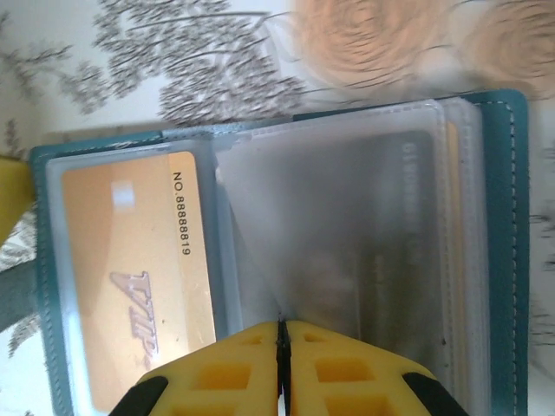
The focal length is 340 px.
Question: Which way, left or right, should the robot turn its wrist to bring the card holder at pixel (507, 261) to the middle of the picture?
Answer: Right

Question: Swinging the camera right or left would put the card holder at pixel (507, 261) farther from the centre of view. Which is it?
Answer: Left

